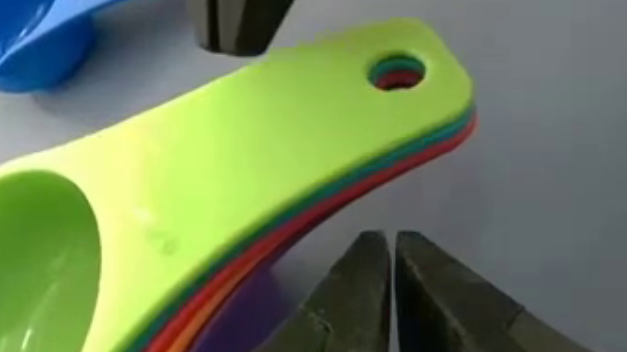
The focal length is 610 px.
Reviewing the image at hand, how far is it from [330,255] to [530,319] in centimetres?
9.1

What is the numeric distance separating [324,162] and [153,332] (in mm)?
37

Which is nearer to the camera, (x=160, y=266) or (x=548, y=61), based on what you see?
(x=160, y=266)

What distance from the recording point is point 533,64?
153 millimetres

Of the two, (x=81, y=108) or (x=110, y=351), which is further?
(x=81, y=108)

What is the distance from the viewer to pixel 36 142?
242 mm

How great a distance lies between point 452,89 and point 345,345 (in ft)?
0.176

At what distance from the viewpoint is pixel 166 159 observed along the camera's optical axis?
10.5 centimetres

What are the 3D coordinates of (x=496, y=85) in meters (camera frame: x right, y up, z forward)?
(0.048, 0.024, 0.156)

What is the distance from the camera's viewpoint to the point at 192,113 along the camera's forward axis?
0.361 feet

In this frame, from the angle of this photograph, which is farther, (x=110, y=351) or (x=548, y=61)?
(x=548, y=61)

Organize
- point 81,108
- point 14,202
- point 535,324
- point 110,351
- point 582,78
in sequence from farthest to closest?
point 81,108
point 582,78
point 14,202
point 110,351
point 535,324

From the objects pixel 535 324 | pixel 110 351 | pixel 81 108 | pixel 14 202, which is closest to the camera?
pixel 535 324

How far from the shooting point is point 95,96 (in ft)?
0.781

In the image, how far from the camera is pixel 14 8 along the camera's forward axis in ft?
0.854

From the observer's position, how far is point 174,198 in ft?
0.329

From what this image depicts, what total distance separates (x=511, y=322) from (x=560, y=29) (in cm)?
10.8

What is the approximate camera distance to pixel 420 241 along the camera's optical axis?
0.099 metres

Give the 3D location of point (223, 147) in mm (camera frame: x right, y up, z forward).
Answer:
(-15, 5, 104)

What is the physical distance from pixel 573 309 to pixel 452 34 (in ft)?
0.270

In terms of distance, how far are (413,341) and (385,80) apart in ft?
0.158

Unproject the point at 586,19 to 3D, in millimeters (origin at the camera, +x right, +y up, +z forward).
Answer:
(70, 40, 152)

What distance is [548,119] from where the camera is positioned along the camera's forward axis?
146 millimetres
